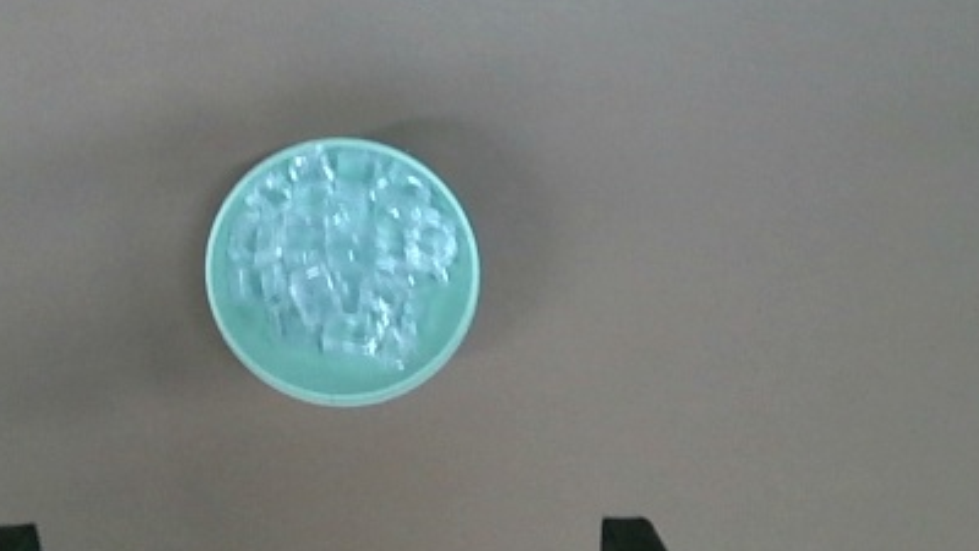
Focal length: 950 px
how much further does the gripper need to advance to be level with the pale green round bowl seen at (231,299)
Tell me briefly. -> Still 31.4cm.
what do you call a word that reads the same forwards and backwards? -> it's called a palindrome.
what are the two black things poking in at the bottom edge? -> they look like the tips of the gripper's fingers.
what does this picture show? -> a round mint-green container holding a pile of clear, ice-like pieces sits on a plain greyish-brown surface, with two dark gripper tips at the bottom edge.
What distance is the ice seen at (343,251) from the robot's fingertips? Tell me briefly. -> Roughly 31.7cm.
How far to the left or right of where the gripper is pointing is the pale green round bowl seen at (231,299)? Tell me briefly. -> That's 6.4cm to the left.
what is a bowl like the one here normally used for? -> holding food or small items
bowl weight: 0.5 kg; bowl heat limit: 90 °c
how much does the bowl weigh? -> 0.5 kg
